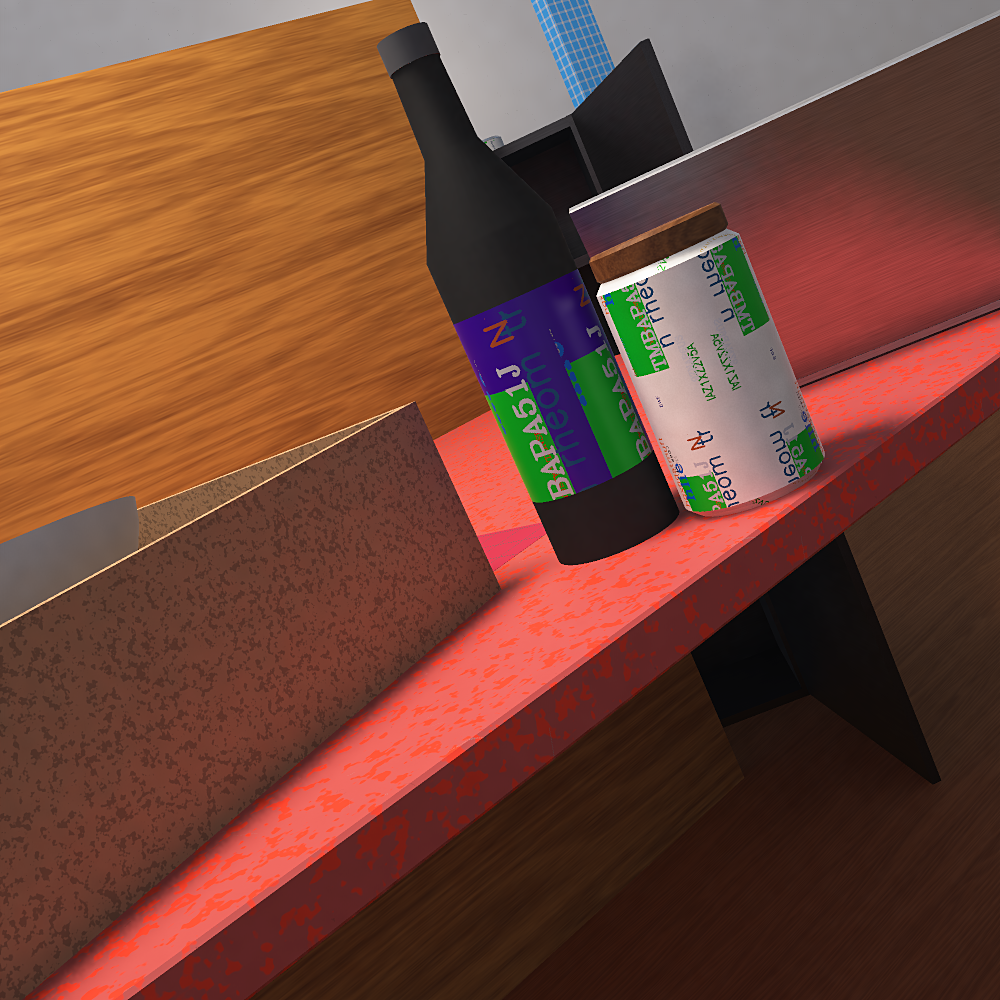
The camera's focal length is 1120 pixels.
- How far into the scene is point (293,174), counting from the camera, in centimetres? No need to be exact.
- Its depth is about 149 centimetres.
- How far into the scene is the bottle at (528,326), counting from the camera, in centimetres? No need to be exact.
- Its depth is about 60 centimetres.
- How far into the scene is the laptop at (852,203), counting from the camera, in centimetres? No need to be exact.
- Its depth is about 75 centimetres.
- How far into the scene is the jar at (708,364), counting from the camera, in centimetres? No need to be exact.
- Its depth is about 57 centimetres.
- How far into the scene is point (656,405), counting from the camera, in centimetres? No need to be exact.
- Its depth is about 59 centimetres.
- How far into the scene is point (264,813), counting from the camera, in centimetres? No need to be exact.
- Its depth is about 47 centimetres.
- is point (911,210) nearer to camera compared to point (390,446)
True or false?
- False
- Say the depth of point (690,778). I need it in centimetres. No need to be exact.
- I'd say 178 centimetres.
